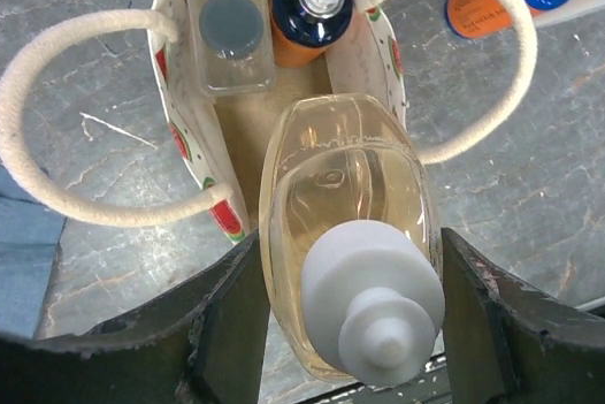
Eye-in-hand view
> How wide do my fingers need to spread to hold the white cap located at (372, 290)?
3.3 centimetres
